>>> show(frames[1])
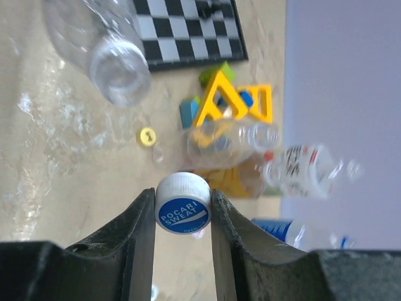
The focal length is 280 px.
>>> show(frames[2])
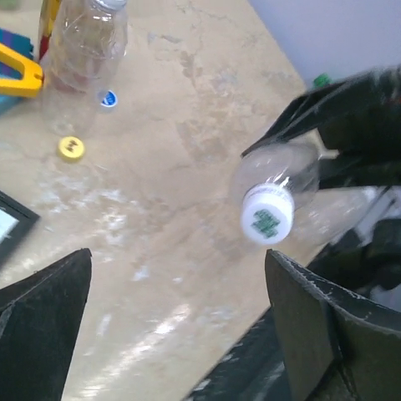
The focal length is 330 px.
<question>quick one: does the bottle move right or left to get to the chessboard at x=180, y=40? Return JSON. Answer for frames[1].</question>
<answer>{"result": "right"}</answer>
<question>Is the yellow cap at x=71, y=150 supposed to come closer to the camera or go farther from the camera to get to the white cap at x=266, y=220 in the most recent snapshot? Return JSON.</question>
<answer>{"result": "closer"}</answer>
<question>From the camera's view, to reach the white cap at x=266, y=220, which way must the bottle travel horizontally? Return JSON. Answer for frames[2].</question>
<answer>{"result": "right"}</answer>
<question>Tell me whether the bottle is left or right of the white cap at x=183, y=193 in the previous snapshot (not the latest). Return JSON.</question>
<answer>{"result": "left"}</answer>
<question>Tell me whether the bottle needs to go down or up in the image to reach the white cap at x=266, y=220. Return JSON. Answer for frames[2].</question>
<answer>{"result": "down"}</answer>
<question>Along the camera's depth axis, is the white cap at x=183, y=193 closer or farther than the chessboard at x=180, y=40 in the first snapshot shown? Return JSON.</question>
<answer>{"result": "closer"}</answer>
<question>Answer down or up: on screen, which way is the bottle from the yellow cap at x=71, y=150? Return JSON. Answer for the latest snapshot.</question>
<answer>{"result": "up"}</answer>
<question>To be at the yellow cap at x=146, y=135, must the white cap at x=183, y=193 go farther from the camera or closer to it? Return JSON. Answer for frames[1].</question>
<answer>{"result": "farther"}</answer>
